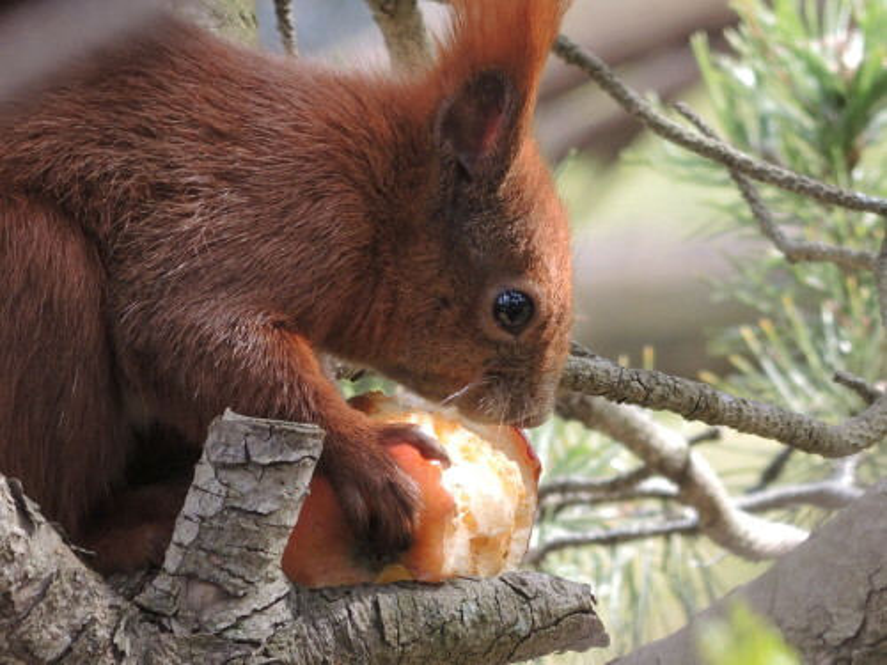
The distance between the lens and the surface at (199, 364) is 442 millimeters.
From the viewpoint of this photo, the food piece held by squirrel at (447, 509) is 442 millimeters away.
From where the picture was taken, the surface at (426, 101) is about 504 millimeters away.
The surface at (291, 119) is at a depth of 483 millimeters.
From the surface at (426, 101) to the food piece held by squirrel at (447, 509) it is 115 millimeters.
The surface at (502, 245) appears at a camera distance of 496 millimeters.
